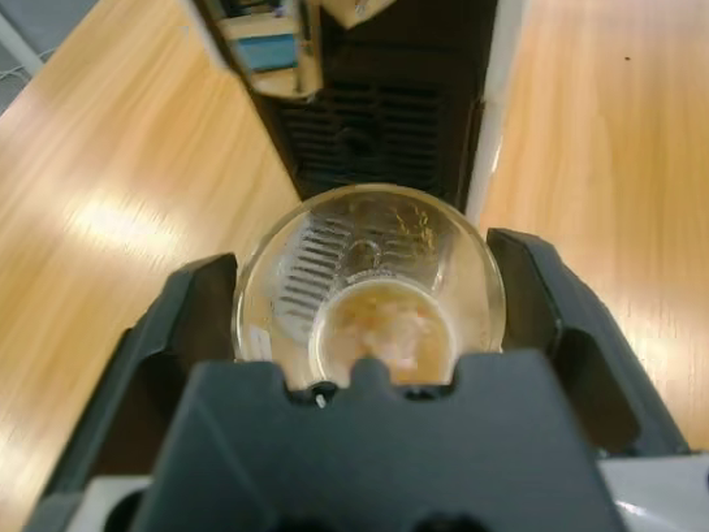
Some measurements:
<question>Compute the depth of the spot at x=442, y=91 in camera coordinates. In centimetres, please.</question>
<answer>around 12.4 centimetres</answer>
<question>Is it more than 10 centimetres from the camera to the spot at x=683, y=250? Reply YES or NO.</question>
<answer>YES</answer>
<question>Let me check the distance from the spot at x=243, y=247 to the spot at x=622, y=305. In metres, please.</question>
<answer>around 0.217 metres</answer>
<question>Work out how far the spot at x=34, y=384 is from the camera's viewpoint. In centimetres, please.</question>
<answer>around 22.6 centimetres</answer>
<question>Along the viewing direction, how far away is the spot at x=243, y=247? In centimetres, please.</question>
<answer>around 24.7 centimetres</answer>
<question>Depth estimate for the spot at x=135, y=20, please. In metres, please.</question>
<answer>around 0.381 metres</answer>
